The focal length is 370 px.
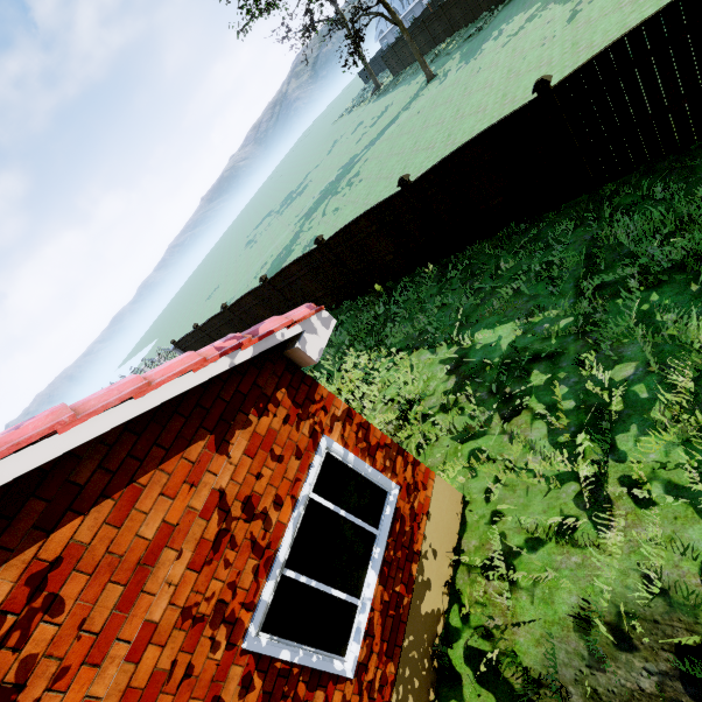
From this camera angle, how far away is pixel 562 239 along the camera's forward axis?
7.67m

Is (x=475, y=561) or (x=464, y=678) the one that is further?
(x=475, y=561)

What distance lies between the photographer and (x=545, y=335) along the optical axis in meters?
6.64

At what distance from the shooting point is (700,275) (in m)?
5.44

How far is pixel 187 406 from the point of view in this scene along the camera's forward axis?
3.24 m

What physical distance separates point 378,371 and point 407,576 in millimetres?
5400

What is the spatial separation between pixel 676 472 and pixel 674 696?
6.84ft

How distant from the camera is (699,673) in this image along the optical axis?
329 cm

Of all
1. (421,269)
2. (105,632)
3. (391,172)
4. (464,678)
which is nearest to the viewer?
(105,632)

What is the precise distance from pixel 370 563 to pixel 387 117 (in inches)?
1414

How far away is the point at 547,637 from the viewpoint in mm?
4110

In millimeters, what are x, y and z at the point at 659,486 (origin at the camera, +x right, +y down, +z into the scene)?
(3474, 1536, 4268)

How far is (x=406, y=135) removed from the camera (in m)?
22.6

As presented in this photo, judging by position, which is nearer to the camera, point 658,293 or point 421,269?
point 658,293

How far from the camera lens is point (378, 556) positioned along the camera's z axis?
433cm

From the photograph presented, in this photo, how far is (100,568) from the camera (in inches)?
102

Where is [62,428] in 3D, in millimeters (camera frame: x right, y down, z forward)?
(-1877, 505, 2373)

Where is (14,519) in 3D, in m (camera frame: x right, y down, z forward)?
(-2.17, 1.09, 2.34)

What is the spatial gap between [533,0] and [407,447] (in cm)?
2689

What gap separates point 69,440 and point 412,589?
4.17 meters

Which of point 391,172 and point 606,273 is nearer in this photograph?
point 606,273

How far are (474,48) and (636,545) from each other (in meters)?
30.0

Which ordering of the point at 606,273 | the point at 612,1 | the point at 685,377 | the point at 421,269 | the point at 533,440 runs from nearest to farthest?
the point at 685,377 → the point at 533,440 → the point at 606,273 → the point at 421,269 → the point at 612,1
